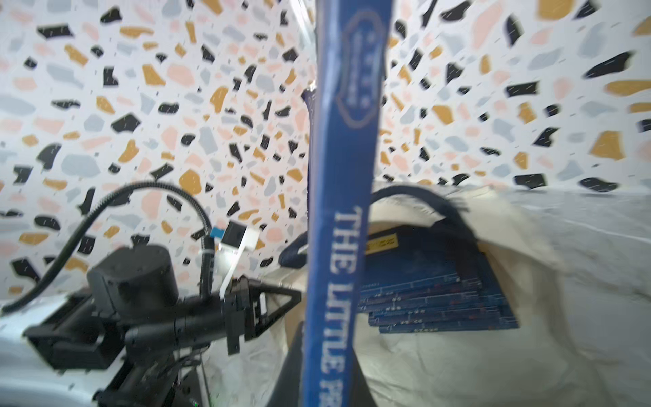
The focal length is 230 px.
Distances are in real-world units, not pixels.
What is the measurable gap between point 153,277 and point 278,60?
2.288ft

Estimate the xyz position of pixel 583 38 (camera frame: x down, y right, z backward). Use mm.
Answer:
(-247, 427, -371)

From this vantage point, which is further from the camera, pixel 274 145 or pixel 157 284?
pixel 274 145

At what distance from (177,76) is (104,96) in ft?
0.530

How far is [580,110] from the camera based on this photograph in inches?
16.20

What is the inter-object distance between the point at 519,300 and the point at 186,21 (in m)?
0.888

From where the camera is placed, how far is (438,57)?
1.745ft

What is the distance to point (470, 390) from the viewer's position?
26.3 cm

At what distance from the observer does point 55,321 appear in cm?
23.7

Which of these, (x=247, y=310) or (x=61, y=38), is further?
(x=61, y=38)

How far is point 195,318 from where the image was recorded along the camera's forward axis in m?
0.257

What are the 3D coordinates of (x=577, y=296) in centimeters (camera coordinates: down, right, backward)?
(11.8, 34.4, -30.5)

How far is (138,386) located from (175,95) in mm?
585

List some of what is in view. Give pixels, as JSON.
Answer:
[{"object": "blue book", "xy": [338, 246]}]

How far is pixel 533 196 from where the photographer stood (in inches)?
19.08

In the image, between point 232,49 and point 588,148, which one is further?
point 232,49

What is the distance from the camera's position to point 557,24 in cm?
38.2

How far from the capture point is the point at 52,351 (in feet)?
0.755
